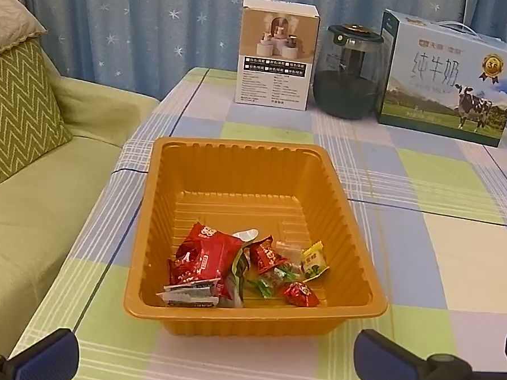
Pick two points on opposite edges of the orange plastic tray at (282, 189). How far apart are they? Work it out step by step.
Actual size ≈ 21.1 cm
Opposite edges: (136, 234), (364, 244)
Size in pixels = √((364 − 136)² + (244 − 234)²) = 228 px
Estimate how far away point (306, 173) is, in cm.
51.8
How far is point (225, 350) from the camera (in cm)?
36.1
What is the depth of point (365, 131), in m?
0.70
